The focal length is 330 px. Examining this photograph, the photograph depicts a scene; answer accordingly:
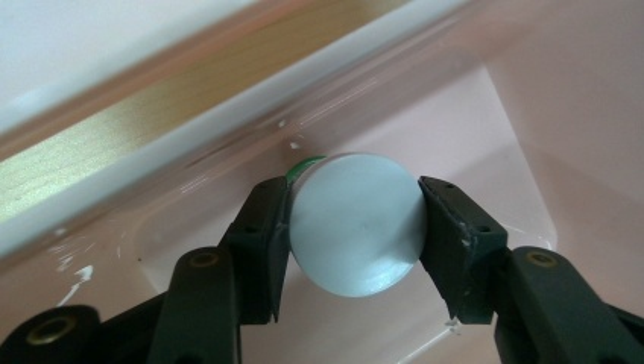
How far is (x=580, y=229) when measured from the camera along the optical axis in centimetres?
17.7

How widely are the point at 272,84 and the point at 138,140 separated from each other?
0.219ft

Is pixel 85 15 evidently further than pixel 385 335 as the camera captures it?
No

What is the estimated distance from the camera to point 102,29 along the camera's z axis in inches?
5.64

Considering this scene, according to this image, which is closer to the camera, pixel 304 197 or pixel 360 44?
pixel 304 197

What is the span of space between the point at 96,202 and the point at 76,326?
0.117 m

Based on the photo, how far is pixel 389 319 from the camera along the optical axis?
182 millimetres

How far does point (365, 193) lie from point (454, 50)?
125 mm

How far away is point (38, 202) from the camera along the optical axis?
146 millimetres

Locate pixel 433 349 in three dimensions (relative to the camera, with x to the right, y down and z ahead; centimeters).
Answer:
(6.6, 9.9, 19.3)

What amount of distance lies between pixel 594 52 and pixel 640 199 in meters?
0.066

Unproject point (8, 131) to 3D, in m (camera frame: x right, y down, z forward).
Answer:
(-0.135, -0.022, 0.140)

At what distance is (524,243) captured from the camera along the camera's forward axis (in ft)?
0.635

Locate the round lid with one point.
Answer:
[357, 223]

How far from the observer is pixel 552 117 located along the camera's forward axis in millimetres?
159

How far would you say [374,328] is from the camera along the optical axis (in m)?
0.181

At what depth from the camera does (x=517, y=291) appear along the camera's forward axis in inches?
2.43

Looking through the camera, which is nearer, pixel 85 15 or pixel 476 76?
pixel 85 15
